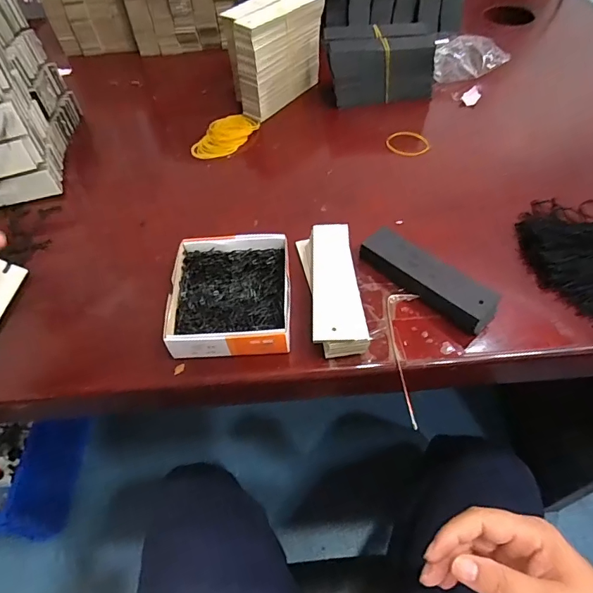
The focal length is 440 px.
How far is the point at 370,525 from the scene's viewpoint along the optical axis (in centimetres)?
95.0

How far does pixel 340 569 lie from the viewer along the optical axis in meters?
0.565

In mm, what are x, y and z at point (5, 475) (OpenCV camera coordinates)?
(-601, 368, 913)

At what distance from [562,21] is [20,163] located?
1.215 metres

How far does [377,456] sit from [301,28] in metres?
0.852

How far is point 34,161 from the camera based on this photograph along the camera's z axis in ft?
1.537

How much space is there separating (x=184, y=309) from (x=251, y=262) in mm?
75

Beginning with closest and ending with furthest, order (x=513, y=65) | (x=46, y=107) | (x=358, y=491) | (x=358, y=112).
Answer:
(x=46, y=107)
(x=358, y=112)
(x=358, y=491)
(x=513, y=65)

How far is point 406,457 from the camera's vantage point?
3.273 feet

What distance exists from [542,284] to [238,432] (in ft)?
2.603

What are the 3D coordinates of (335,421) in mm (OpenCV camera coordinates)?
(89, 285, 1011)

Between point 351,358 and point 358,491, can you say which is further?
point 358,491

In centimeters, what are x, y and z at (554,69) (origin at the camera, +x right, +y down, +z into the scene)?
(65.4, -57.5, 112.2)

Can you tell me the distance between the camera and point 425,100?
599mm

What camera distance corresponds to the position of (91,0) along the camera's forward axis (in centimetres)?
67.3

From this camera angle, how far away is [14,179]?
0.479 m

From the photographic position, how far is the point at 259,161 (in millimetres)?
671

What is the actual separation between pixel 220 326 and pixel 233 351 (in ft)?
0.093

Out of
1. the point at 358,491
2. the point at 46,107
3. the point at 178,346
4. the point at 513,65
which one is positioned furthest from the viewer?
the point at 513,65

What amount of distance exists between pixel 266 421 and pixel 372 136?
2.219 ft

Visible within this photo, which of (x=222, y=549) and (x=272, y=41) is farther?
(x=272, y=41)

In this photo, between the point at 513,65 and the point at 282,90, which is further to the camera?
the point at 513,65

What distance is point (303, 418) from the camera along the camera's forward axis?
101.4 cm
